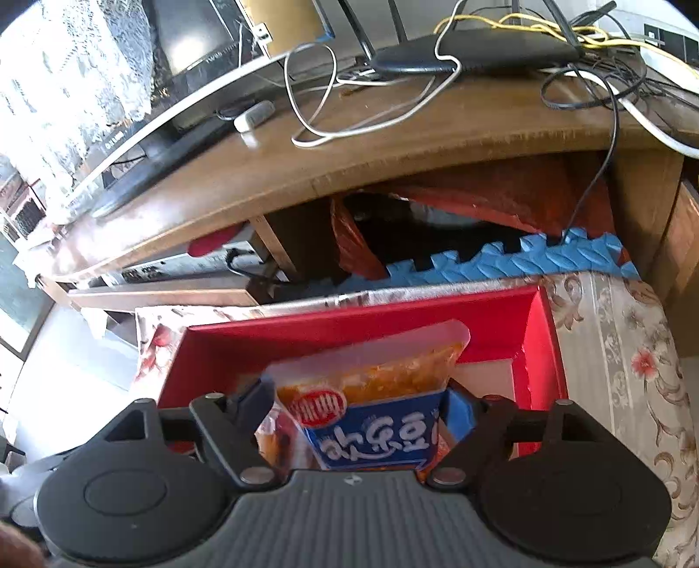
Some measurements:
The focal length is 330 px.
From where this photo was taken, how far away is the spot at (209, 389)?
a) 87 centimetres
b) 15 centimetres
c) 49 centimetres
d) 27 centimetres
d)
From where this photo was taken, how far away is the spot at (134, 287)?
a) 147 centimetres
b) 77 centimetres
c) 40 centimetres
c)
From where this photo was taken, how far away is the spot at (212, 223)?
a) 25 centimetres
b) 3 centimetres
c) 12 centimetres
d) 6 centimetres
a)
